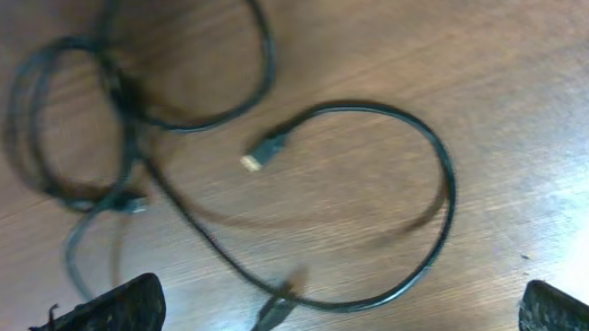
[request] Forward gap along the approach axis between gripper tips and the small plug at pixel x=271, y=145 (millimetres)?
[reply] Around 165 millimetres forward.
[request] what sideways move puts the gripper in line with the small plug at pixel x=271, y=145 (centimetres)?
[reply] 5 centimetres to the left to line up with the small plug at pixel x=271, y=145.
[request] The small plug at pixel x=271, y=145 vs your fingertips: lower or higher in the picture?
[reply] The small plug at pixel x=271, y=145 is higher in the picture.
